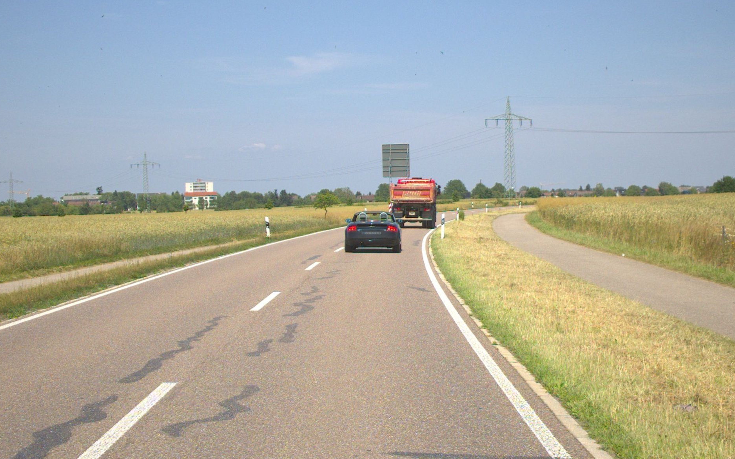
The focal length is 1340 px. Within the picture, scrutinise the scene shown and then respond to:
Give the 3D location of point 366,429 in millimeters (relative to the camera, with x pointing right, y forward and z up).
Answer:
(-9, 9247, -1367)

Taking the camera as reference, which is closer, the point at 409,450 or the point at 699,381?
the point at 409,450

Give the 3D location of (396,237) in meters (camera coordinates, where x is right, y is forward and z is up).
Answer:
(0.88, 40.83, -0.23)

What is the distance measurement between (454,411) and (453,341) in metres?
5.00

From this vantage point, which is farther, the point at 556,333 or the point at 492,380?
the point at 556,333

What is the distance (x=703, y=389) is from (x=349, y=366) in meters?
3.33

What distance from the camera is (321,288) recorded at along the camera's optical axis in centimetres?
2428

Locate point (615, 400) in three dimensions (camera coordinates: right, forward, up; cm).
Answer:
(184, 998, -126)

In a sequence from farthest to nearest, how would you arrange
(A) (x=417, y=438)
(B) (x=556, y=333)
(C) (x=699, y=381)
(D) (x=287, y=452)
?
(B) (x=556, y=333) → (C) (x=699, y=381) → (A) (x=417, y=438) → (D) (x=287, y=452)

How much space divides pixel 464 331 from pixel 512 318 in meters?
0.91

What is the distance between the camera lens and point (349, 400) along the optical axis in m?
10.5

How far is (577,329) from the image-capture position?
1572 centimetres

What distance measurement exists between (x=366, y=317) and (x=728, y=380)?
22.5 feet

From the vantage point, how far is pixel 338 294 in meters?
22.7

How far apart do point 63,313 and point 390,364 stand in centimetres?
721

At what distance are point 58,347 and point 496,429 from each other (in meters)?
6.43

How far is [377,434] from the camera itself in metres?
8.98

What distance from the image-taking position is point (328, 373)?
12197 millimetres

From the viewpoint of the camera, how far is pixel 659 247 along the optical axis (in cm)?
4443

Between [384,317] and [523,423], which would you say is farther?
[384,317]

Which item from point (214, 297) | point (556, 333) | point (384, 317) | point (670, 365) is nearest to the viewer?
point (670, 365)

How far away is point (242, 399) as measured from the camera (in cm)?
1068

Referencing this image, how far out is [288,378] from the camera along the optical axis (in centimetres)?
1173
